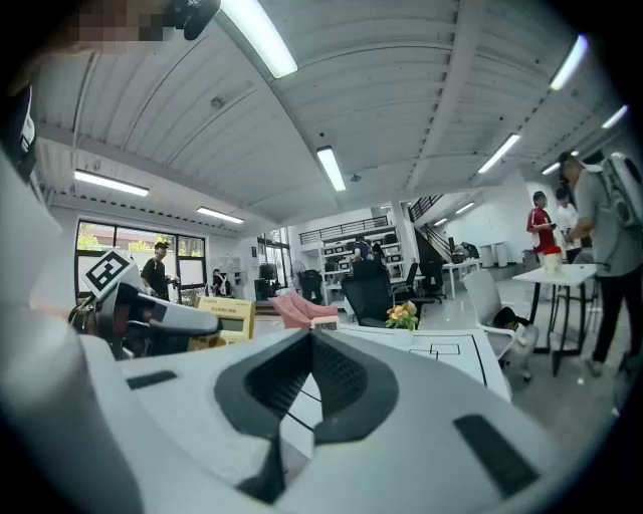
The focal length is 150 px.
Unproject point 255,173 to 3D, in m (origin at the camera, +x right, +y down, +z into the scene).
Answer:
(-0.981, -1.449, 2.322)

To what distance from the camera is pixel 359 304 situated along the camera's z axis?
121.3 cm

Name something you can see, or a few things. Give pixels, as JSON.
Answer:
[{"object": "calculator", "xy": [224, 316]}]

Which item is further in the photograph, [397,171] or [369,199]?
[369,199]

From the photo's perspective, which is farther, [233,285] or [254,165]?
[233,285]

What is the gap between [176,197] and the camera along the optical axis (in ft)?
7.712

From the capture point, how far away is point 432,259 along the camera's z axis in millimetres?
2747

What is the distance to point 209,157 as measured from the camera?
5.567 ft

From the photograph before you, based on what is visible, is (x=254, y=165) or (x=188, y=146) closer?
(x=188, y=146)

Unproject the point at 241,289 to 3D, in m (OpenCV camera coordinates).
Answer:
(-2.413, 1.098, 4.811)

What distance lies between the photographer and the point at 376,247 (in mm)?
2210

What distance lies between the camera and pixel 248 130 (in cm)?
145.2

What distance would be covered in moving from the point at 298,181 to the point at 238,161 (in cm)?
118.8

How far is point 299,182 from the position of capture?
281.0 cm

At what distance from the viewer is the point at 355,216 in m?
5.120

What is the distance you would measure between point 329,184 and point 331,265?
6.178 ft

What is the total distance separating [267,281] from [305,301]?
131.35 inches

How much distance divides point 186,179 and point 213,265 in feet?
9.616
